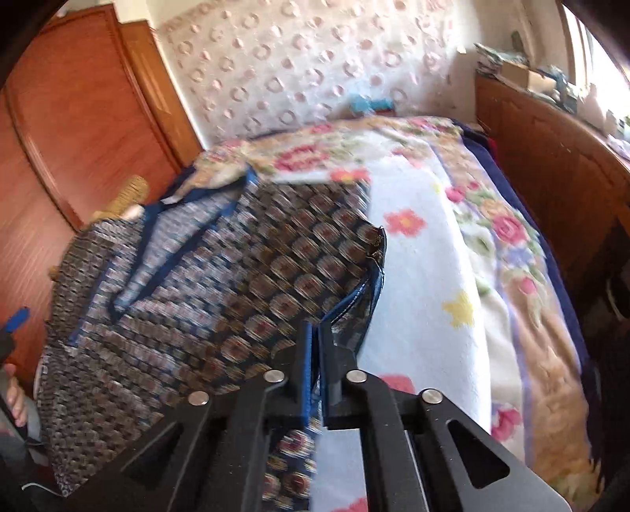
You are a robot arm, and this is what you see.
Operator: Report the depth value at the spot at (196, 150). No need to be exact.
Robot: Around 1876 millimetres.
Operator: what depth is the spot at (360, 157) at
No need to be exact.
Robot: Around 814 millimetres.
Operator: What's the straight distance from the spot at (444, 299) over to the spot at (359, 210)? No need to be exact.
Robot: Around 99 millimetres.
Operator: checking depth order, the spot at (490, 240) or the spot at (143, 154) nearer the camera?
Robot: The spot at (490, 240).
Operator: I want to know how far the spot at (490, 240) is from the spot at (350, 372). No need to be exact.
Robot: Around 554 millimetres.
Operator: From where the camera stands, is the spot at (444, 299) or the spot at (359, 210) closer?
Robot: The spot at (444, 299).
